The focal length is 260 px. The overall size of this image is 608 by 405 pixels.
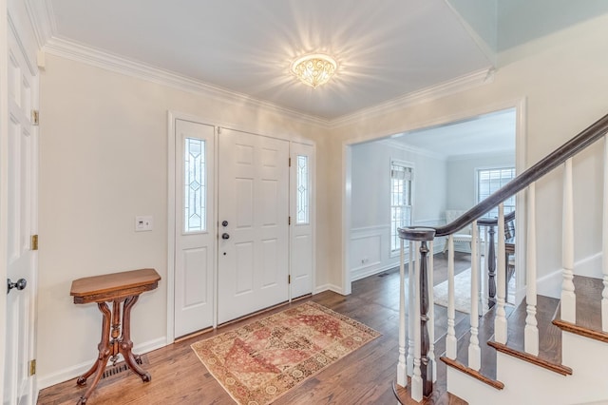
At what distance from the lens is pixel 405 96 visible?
111 inches

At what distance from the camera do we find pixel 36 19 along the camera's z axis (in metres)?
1.57

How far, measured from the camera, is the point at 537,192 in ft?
6.71

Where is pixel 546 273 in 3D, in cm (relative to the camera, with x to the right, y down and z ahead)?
(184, 54, 198)

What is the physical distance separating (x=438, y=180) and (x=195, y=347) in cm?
621

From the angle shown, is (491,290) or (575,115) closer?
(575,115)

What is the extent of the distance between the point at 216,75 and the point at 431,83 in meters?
2.04

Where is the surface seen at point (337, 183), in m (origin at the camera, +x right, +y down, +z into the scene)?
(0.47, -0.27, 3.67)

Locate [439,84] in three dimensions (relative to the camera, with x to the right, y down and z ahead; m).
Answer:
(1.31, -1.14, 2.52)

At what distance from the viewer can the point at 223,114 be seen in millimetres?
2742

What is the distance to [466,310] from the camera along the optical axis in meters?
3.05

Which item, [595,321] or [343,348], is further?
[343,348]

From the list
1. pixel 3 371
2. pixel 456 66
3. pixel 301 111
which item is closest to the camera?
pixel 3 371

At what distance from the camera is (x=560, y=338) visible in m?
1.39

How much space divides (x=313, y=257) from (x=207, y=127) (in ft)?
6.85

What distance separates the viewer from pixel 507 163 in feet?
19.5

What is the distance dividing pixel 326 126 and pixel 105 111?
2540mm

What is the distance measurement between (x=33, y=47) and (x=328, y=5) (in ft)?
6.16

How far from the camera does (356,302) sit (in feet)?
11.0

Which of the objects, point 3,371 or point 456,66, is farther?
point 456,66

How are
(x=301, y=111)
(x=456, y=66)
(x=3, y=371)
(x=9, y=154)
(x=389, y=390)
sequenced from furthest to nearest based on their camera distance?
1. (x=301, y=111)
2. (x=456, y=66)
3. (x=389, y=390)
4. (x=9, y=154)
5. (x=3, y=371)

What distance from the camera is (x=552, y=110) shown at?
1.97m

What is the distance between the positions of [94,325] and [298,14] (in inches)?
106
